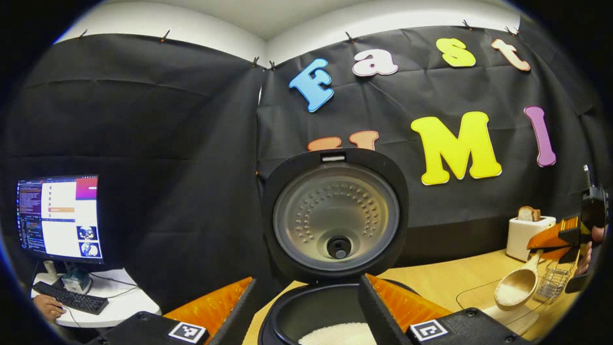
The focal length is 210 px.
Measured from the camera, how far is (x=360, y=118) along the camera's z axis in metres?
0.84

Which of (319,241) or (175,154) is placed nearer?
(319,241)

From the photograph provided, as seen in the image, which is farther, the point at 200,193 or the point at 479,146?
the point at 200,193

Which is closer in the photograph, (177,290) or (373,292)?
(373,292)

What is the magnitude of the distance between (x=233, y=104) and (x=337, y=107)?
20.44 inches

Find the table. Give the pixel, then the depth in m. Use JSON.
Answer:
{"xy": [456, 278], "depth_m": 0.419}

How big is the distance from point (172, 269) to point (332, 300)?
706 mm

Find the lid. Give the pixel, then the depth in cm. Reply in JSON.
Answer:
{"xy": [336, 217], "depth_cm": 30.3}

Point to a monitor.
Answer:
(60,217)

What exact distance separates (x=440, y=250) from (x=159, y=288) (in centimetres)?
111.5

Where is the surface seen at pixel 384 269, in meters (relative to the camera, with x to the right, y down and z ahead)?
(0.137, 0.188, 0.304)

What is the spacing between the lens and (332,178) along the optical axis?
0.28 metres

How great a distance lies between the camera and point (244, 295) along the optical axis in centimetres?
10.7

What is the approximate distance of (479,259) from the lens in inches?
19.41

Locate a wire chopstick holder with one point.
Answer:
(552, 282)

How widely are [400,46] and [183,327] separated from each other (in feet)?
3.81

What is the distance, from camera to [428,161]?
66.1 centimetres

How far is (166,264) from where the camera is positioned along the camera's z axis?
60.4 centimetres

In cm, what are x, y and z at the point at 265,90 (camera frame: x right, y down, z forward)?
(-23.9, -55.5, 112.1)

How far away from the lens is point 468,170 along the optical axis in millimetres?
574

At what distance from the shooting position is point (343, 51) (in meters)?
0.92
